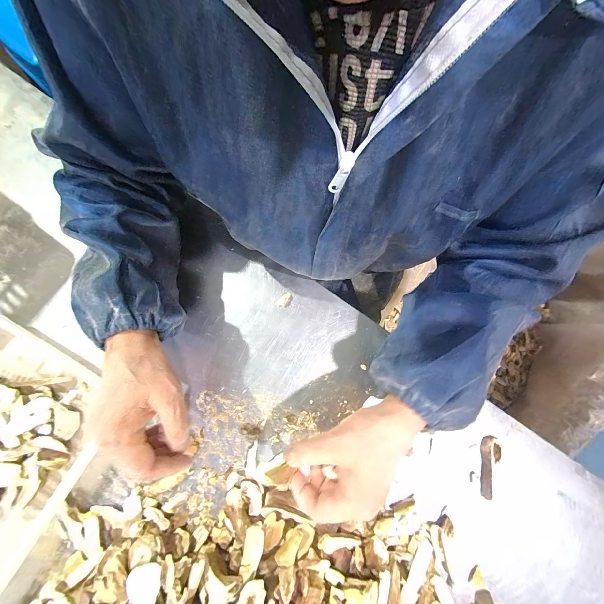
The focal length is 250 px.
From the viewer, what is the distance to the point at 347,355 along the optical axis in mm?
321

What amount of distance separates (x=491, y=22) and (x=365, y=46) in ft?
0.19

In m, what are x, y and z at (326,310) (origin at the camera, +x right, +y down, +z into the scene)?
(0.033, 0.011, 0.338)

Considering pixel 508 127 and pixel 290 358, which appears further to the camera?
pixel 290 358

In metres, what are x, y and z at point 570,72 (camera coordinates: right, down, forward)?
(0.139, -0.119, 0.131)

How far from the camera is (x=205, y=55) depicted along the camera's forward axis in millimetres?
157

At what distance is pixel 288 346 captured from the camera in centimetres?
32.7

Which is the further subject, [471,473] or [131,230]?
[471,473]

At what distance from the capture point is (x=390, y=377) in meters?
0.22

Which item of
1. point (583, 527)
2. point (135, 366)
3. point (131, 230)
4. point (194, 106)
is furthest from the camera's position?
point (583, 527)

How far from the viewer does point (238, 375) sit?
1.035ft

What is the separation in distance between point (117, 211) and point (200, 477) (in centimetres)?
29.4

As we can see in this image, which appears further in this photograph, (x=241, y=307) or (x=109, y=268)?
(x=241, y=307)

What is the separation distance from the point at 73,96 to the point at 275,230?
0.18 metres

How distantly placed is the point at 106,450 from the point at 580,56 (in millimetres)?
372

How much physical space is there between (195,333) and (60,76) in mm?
252

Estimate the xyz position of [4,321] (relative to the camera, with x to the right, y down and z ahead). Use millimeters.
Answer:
(-362, 24, 308)

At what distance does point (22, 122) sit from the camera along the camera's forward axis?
15.07 inches

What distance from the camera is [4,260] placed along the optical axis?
33.9 centimetres

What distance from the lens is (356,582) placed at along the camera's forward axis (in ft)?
0.79

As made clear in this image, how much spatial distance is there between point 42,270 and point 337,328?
1.299 ft

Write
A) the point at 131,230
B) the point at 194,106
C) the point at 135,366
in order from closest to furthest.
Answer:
the point at 194,106 < the point at 135,366 < the point at 131,230

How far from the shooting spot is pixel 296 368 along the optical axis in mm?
320
